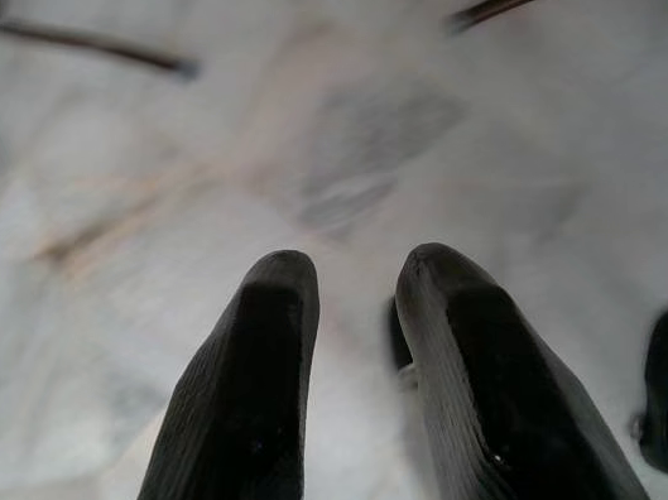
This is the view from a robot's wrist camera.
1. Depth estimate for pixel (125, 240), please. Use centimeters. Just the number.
69.9
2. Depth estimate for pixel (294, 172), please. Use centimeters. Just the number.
67.6
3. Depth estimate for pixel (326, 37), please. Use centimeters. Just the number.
73.5
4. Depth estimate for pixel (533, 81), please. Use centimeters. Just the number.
73.5
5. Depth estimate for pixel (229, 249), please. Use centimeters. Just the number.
67.3
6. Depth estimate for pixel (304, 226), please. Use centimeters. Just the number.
66.3
